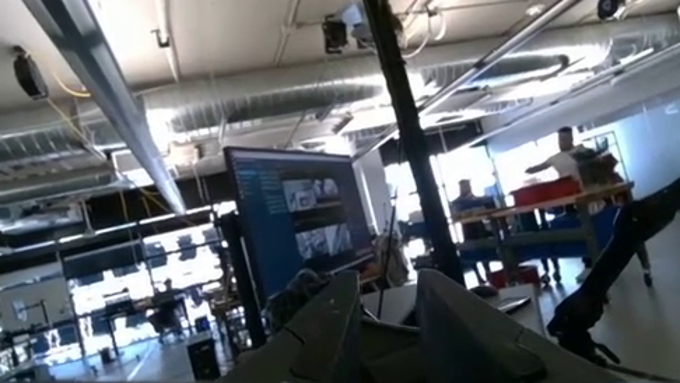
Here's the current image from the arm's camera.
Prompt: what depth is point (297, 196) at
Report lengths in centimetres. Answer in a sentence.
Response: The picture puts point (297, 196) at a depth of 130 centimetres.

Prompt: what depth is point (540, 137) at
Report lengths in centimetres. Answer in a sentence.
Response: The picture puts point (540, 137) at a depth of 523 centimetres.

Prompt: what depth is point (69, 338) at
Report lengths in centimetres. Answer in a sentence.
Response: The picture puts point (69, 338) at a depth of 452 centimetres.

Prompt: what depth is point (533, 104) at
Report lengths in centimetres. Answer in a sentence.
Response: The picture puts point (533, 104) at a depth of 531 centimetres.

Prompt: what depth is point (45, 157) at
Report lengths in centimetres. Answer in a sentence.
Response: The picture puts point (45, 157) at a depth of 384 centimetres.

